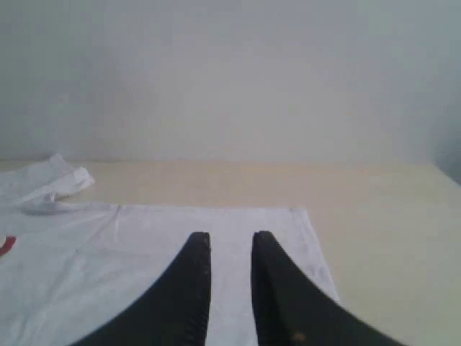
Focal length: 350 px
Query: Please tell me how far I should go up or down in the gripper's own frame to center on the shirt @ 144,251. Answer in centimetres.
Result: 19.6cm down
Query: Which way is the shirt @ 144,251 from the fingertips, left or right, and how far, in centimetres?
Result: 10.7cm left
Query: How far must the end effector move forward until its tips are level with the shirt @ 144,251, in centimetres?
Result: approx. 28.6cm
